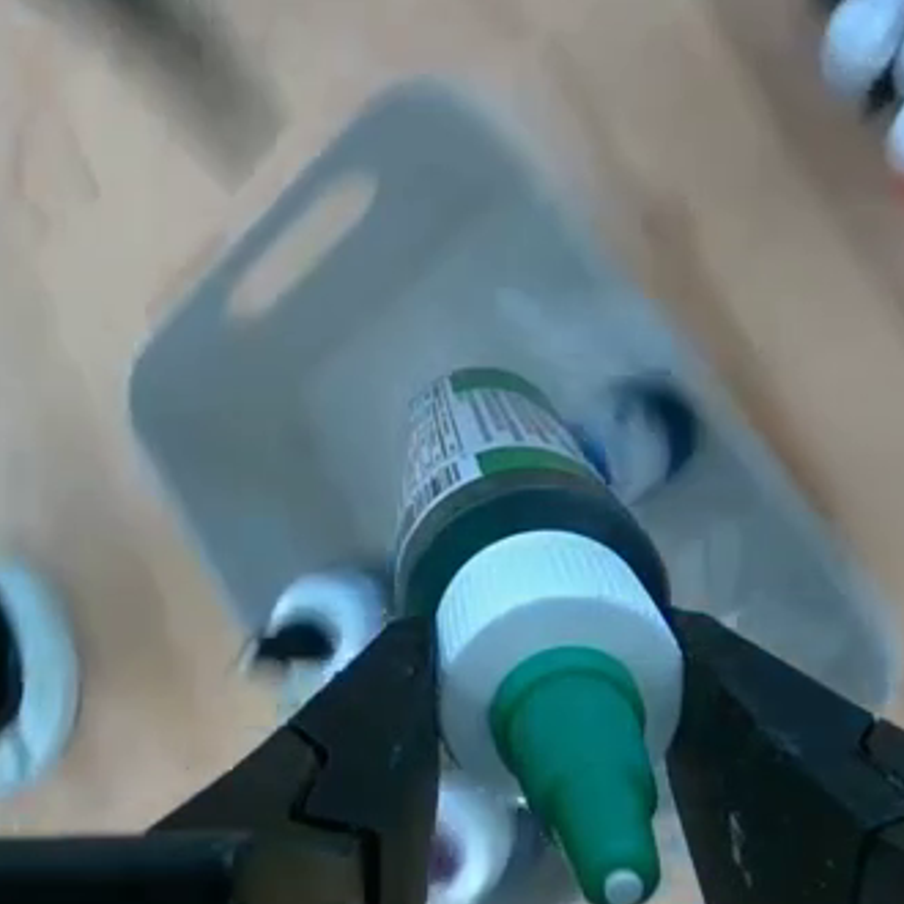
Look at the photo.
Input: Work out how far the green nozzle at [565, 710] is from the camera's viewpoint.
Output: The depth is 8.1 centimeters.
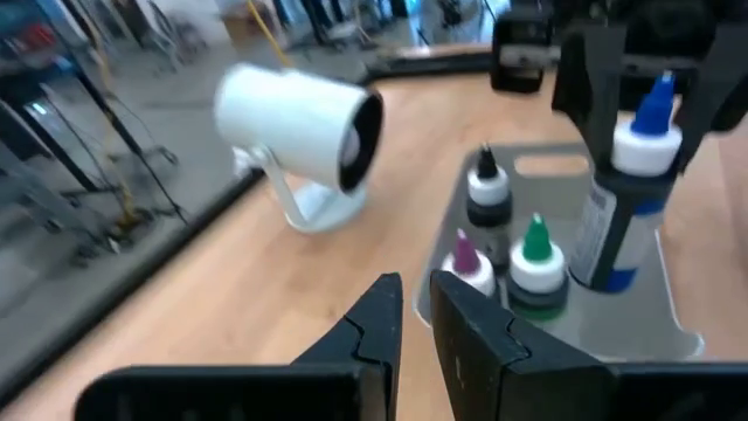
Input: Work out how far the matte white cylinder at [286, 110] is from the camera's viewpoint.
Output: The depth is 35.7 centimeters.
